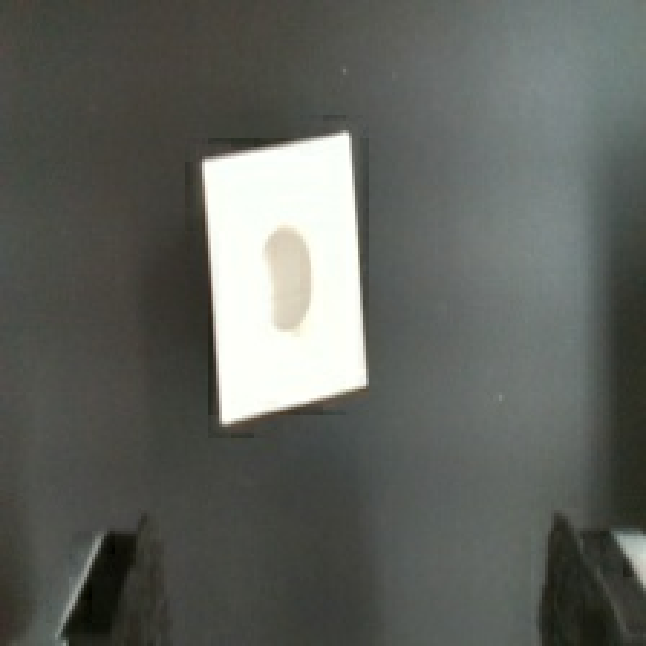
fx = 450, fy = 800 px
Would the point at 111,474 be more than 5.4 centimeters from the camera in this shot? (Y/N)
Y.

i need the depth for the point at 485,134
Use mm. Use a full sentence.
Relative to the camera, the point at 485,134 sits at a depth of 132 millimeters.

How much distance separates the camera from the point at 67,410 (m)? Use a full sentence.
The z-distance from the camera to the point at 67,410 is 0.117 meters.

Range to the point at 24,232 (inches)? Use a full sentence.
The range from the camera to the point at 24,232 is 4.6 inches.

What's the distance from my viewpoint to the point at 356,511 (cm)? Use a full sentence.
The range from the camera to the point at 356,511 is 12.6 centimeters.

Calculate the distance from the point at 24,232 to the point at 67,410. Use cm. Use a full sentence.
The distance separating the point at 24,232 and the point at 67,410 is roughly 2.8 centimeters.

